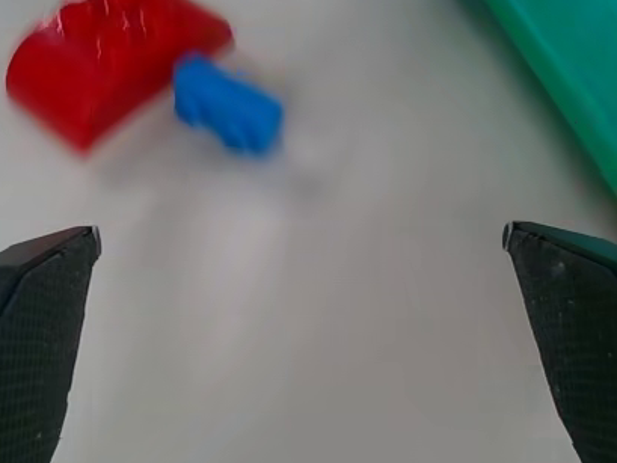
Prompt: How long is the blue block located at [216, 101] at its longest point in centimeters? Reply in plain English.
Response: 3.4 cm, roughly.

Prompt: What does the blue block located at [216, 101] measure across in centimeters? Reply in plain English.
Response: Looks like 1.7 cm.

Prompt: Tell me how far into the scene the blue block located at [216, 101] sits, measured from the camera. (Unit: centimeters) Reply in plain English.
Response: Maybe 16.6 cm.

